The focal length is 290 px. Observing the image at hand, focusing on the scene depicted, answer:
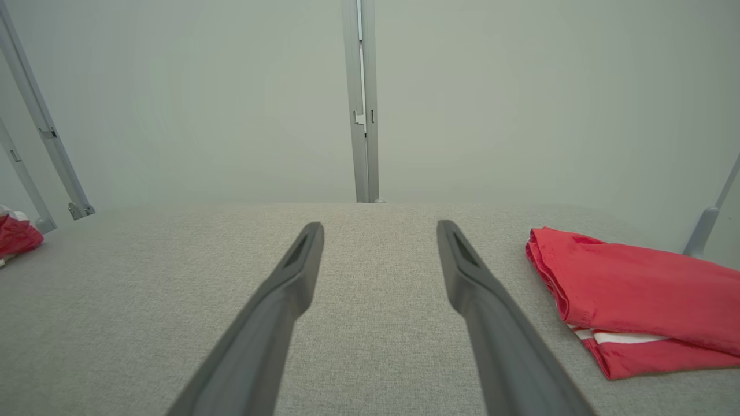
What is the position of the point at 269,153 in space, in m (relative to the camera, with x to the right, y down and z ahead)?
(-0.292, -0.157, 0.838)

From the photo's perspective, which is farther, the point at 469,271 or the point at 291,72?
the point at 291,72

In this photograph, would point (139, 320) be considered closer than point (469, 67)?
Yes

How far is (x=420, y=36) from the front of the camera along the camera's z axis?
67.6 cm

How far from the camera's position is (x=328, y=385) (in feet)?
0.73

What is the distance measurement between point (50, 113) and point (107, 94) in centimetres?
25.6

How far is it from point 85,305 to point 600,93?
102.8 cm

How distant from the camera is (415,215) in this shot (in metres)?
0.48

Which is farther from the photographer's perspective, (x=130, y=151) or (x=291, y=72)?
(x=130, y=151)

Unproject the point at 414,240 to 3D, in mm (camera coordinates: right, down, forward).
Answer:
(62, 46, 395)

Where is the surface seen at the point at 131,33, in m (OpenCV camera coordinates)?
(-0.643, -0.471, 0.738)

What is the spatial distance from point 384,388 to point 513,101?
0.72 meters

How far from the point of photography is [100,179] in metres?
0.94

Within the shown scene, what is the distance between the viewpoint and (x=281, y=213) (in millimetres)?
506

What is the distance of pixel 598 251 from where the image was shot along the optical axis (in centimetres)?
32.5

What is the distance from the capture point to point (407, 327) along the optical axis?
0.27 meters

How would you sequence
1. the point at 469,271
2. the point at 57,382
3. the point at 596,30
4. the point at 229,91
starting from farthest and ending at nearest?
1. the point at 229,91
2. the point at 596,30
3. the point at 57,382
4. the point at 469,271

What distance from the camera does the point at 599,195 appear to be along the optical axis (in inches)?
30.53

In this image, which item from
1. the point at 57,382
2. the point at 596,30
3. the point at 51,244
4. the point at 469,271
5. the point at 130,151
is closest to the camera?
the point at 469,271

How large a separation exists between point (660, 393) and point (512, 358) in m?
0.26

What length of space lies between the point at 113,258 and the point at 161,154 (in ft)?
2.04

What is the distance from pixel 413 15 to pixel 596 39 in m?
0.42

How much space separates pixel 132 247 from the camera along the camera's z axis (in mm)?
415
